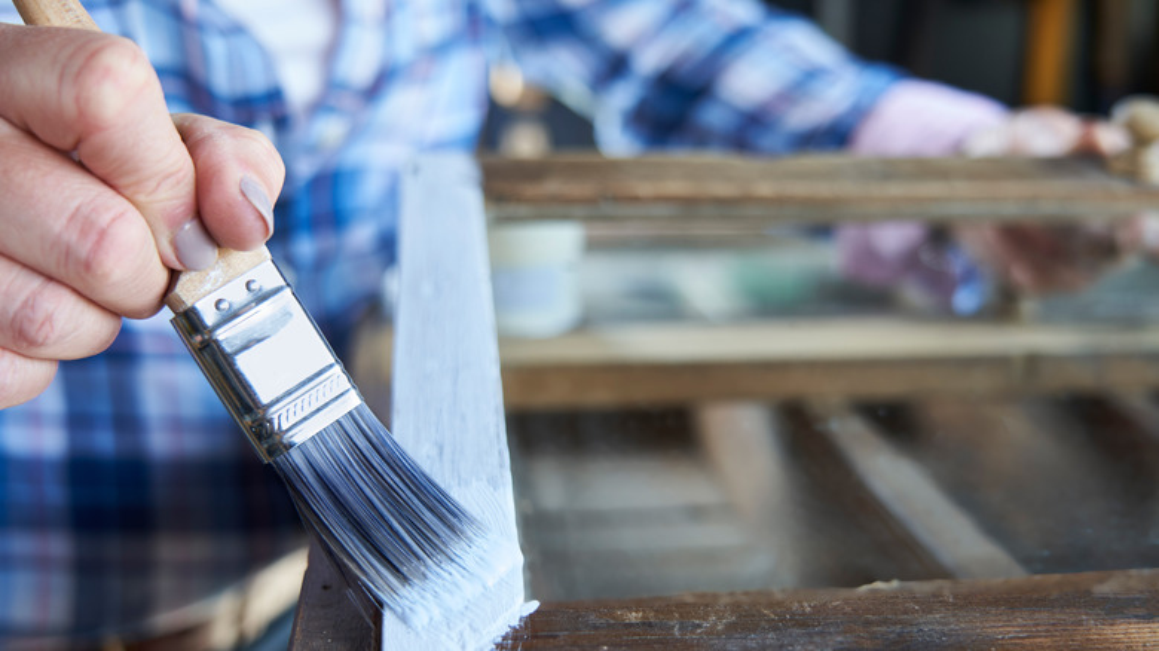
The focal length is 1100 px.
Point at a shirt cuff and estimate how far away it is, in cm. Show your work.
Pixel: (923, 121)
Endpoints: (850, 135), (1003, 106)
Size in the image = √((1003 − 850)² + (135 − 106)²) = 156 px
True size ≈ 11.0 cm
Distance from the camera = focal length × true size ÷ size in the image = 1100 × 11.0 ÷ 156 = 77.6 cm
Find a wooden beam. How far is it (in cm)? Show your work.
Pixel: (436, 409)
Endpoints: (418, 650), (453, 159)
Size in the image = √((453 − 418)² + (650 − 159)²) = 492 px
True size ≈ 17.3 cm
Distance from the camera = focal length × true size ÷ size in the image = 1100 × 17.3 ÷ 492 = 38.7 cm
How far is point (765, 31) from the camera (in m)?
0.843
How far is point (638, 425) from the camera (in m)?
0.547
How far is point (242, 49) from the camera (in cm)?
59.3
